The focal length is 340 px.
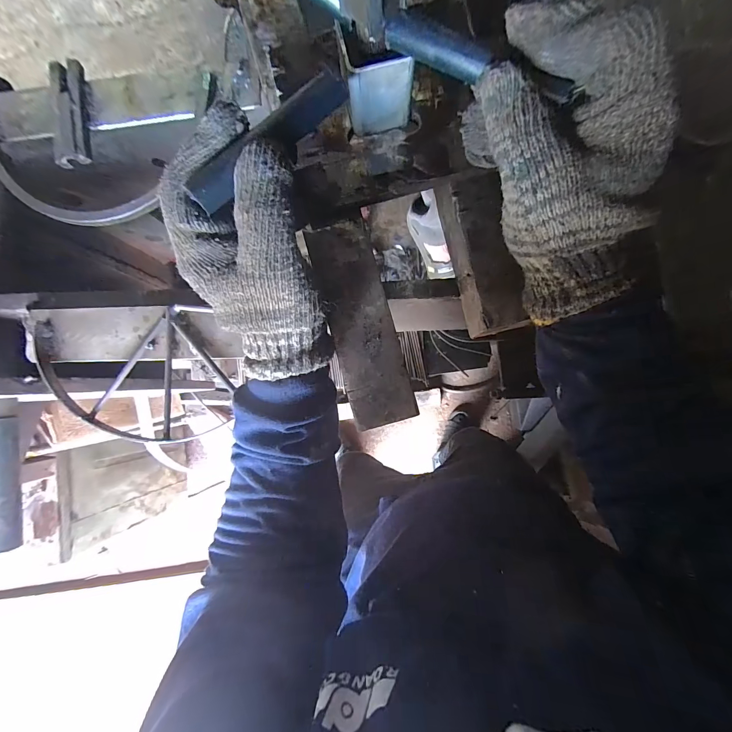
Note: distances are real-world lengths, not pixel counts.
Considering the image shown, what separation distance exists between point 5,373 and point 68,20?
173.6 cm

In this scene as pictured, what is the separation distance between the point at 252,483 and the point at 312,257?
0.18m

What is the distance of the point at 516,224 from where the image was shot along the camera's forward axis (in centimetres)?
19.3

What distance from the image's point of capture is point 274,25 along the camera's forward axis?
0.901 ft

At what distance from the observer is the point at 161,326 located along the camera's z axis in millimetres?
307

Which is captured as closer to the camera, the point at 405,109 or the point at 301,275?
the point at 301,275

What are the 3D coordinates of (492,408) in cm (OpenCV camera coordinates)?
(45.8, 15.4, 123.2)

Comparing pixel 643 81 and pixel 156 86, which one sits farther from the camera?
pixel 156 86

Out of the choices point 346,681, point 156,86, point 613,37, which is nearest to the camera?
point 613,37

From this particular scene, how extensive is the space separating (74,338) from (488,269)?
1.202 feet

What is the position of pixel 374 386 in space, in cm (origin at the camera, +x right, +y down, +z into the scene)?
(0.6, 1.6, 25.9)

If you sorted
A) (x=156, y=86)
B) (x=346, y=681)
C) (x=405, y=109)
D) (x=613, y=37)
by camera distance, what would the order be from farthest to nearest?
(x=156, y=86) > (x=405, y=109) > (x=346, y=681) > (x=613, y=37)

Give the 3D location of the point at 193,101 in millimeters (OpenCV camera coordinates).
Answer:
(-160, -246, 317)

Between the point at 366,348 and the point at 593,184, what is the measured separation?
0.16 metres

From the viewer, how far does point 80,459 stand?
83.2cm

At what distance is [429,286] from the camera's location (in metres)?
0.31

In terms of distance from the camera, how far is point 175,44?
129.2cm

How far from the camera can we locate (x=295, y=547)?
27.4 cm

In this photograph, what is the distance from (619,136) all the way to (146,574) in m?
1.83

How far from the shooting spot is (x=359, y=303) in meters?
0.26

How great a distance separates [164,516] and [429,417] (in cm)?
113.0

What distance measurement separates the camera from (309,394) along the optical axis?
0.24m

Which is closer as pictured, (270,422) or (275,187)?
(275,187)
